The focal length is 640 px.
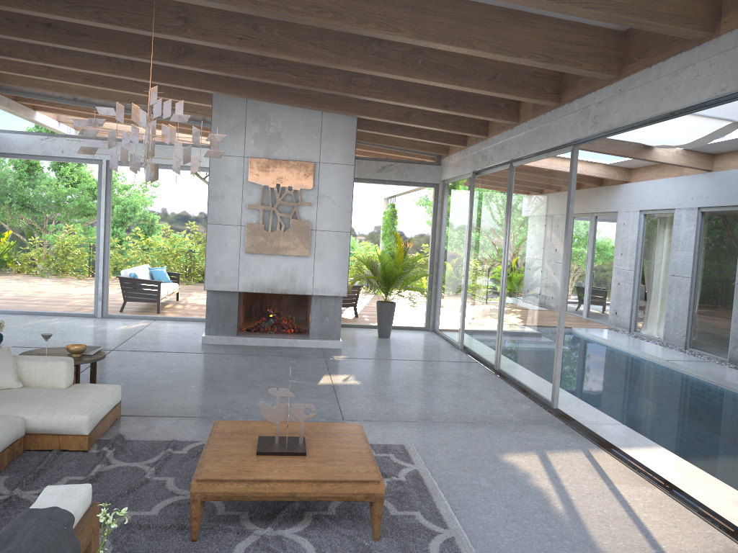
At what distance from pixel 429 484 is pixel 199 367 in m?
4.03

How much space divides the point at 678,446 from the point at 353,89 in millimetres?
5016

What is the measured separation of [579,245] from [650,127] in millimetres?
6790

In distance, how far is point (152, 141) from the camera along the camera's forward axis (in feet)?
11.2

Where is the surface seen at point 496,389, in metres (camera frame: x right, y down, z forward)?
(1.48, 1.31, 7.37)

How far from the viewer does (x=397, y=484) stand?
4371 millimetres

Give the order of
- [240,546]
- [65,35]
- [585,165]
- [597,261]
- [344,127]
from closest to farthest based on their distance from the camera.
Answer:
[240,546]
[65,35]
[344,127]
[585,165]
[597,261]

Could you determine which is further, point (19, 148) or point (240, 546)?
point (19, 148)

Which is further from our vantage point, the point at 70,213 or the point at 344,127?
the point at 70,213

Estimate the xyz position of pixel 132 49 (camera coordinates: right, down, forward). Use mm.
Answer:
(-2595, -2500, 7028)

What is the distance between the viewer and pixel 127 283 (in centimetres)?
1100

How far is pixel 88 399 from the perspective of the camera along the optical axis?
4.95 m

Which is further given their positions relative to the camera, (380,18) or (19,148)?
(19,148)

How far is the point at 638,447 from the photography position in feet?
18.2

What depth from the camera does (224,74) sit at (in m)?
7.25

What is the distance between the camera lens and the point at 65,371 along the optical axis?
5286 millimetres

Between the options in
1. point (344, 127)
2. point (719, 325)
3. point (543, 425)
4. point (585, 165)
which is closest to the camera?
point (543, 425)

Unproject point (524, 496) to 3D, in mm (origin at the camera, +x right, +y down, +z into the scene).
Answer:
(1050, 1489, 4323)

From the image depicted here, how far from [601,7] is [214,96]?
6.10 m

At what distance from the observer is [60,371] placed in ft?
17.3

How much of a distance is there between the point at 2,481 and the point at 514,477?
11.3ft

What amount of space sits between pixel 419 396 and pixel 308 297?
410 centimetres

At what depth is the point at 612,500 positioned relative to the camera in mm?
4354
